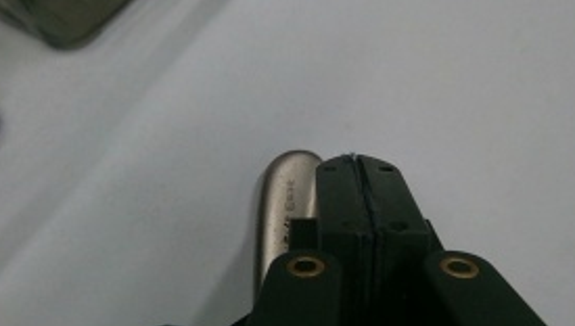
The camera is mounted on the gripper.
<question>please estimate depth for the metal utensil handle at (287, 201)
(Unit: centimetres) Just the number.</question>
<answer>11.1</answer>
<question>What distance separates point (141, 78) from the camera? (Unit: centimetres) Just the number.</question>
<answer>15.3</answer>
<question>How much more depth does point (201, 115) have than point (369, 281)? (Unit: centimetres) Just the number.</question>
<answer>6.9</answer>
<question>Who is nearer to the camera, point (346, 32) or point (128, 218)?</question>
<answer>point (128, 218)</answer>
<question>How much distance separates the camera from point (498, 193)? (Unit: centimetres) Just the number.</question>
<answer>13.1</answer>
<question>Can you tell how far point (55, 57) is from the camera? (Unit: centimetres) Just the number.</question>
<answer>15.7</answer>
